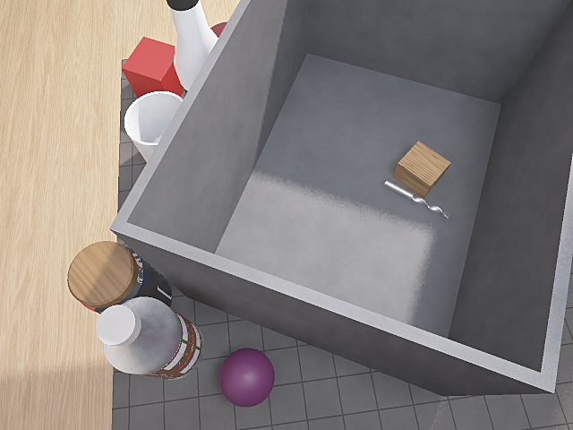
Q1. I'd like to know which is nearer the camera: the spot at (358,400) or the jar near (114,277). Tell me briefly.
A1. The jar near (114,277) sits closer.

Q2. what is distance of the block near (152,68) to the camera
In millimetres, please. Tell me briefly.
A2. Looks like 565mm.

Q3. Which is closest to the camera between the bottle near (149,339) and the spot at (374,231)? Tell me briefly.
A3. The closer one is the bottle near (149,339).

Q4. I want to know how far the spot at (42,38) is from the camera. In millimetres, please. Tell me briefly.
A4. It's about 1622mm away.

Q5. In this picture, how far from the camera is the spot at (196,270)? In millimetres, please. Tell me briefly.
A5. Estimated at 320mm.

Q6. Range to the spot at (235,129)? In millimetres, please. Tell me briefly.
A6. Maybe 452mm.

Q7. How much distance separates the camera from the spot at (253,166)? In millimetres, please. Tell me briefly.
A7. Roughly 561mm.

